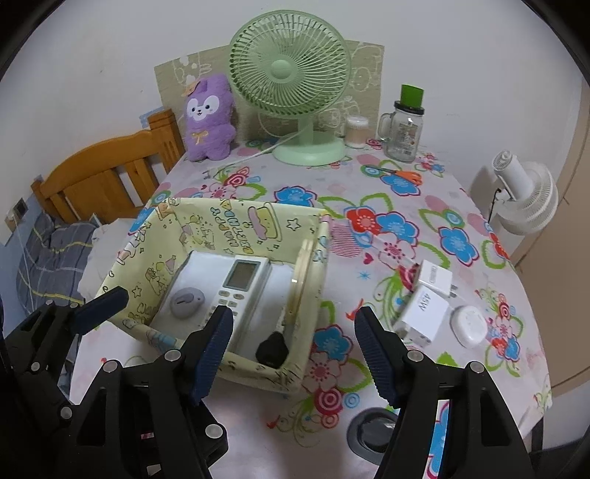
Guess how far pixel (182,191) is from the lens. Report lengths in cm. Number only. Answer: 42.3
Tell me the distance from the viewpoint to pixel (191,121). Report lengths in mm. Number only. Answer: 438
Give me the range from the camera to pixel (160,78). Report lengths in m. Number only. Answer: 0.398
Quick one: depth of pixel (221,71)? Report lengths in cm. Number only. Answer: 41.4
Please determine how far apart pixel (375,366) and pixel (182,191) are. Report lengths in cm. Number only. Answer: 46.5
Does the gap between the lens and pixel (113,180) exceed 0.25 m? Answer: yes
